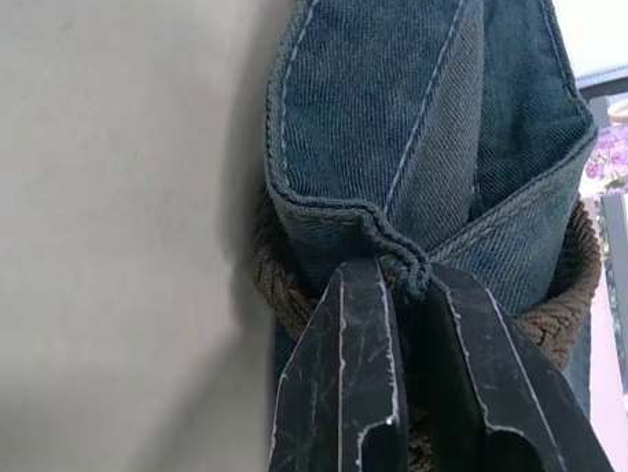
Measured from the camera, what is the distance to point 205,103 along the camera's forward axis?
0.373ft

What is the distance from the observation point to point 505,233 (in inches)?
4.64

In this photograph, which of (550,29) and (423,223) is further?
(550,29)

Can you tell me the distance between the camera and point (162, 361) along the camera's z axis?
0.319 feet

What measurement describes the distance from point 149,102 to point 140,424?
0.183ft

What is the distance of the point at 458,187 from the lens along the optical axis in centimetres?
13.4

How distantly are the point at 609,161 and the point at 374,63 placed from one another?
0.423 meters

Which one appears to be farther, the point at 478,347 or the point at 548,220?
the point at 548,220

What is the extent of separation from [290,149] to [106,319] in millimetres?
47

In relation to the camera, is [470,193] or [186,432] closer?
[186,432]

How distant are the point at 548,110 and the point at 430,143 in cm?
5.9

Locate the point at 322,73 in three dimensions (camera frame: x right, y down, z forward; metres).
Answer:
(0.002, -0.036, 0.120)

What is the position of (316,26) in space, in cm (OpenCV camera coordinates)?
(0.1, -4.8, 12.2)

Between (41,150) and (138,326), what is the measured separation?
32mm

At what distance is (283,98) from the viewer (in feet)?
0.373

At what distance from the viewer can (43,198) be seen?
8.5 cm

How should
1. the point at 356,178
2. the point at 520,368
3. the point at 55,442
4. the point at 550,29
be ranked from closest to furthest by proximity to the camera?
the point at 520,368 → the point at 55,442 → the point at 356,178 → the point at 550,29

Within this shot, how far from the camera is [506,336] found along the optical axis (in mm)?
69

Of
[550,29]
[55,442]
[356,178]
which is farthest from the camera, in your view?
[550,29]

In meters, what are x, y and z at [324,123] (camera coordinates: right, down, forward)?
(0.003, -0.024, 0.117)

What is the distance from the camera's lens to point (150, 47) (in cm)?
10.1

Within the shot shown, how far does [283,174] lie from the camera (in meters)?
0.103

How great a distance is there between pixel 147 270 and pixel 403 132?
6.5 cm
